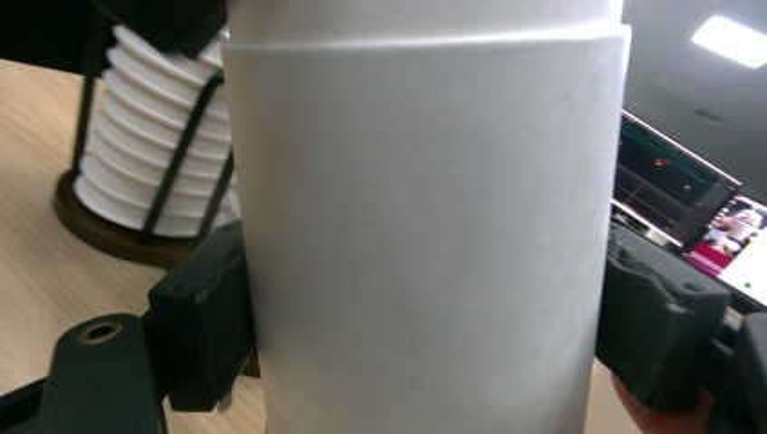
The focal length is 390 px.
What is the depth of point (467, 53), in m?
0.046
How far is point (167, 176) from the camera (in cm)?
21.6
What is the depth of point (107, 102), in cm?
21.5
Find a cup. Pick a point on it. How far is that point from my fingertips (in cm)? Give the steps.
Where the fingertips would meet: at (413, 239), depth ≈ 11.2 cm
Cup: at (426, 225), depth ≈ 5.2 cm
Forward = object depth - fingertip depth = 5.2 - 11.2 = -6.0 cm
Right of the fingertips ≈ -0.3 cm
Down from the fingertips ≈ -0.5 cm
Distance = √(forward² + right² + down²) = √((-6.0)² + (-0.3)² + (-0.5)²) = 6.0 cm
